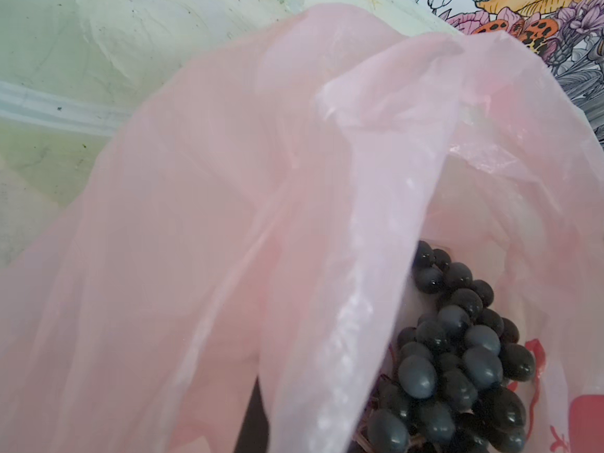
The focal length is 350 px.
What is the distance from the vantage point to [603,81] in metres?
0.69

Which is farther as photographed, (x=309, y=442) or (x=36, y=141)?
(x=36, y=141)

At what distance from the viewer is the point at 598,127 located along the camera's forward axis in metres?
0.76

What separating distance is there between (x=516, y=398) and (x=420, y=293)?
8.8cm

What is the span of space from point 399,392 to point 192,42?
0.773 ft

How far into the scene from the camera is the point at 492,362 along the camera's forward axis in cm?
19.3

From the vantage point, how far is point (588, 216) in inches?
9.48

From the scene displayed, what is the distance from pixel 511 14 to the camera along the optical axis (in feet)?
1.75

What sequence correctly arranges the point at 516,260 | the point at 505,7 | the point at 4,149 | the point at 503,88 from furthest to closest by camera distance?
the point at 505,7, the point at 516,260, the point at 503,88, the point at 4,149

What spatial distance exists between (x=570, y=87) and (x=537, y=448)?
0.74 meters

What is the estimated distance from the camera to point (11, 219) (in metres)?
0.14

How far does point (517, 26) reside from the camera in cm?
55.3

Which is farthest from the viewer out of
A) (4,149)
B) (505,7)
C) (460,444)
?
(505,7)

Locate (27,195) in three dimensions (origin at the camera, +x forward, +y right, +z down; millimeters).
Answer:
(149, -123, -13)

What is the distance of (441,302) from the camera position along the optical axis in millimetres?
262

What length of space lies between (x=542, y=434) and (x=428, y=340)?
64mm

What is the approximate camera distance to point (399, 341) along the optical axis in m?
0.23

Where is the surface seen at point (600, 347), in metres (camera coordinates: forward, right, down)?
(0.233, 0.178, 0.066)

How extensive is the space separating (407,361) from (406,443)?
34mm

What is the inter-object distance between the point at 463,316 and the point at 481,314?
0.02 m

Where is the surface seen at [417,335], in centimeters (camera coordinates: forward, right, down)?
(22.2, 6.8, 5.9)

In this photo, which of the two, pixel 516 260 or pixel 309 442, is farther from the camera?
pixel 516 260

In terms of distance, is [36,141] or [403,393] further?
[403,393]
